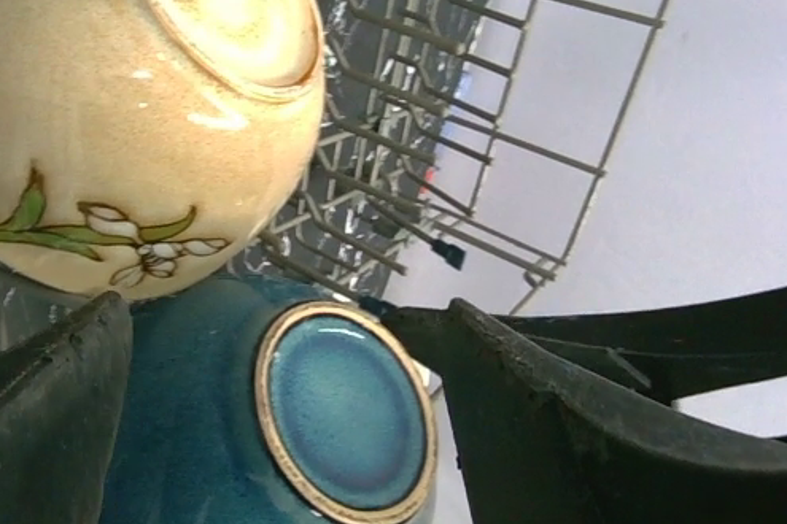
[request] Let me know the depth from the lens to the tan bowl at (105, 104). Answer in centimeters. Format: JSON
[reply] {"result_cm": 14.0}
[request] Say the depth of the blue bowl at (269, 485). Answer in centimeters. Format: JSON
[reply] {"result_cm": 15.6}
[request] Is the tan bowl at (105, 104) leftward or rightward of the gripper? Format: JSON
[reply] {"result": "left"}
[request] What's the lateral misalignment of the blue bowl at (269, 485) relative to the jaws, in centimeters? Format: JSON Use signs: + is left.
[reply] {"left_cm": 0.3}
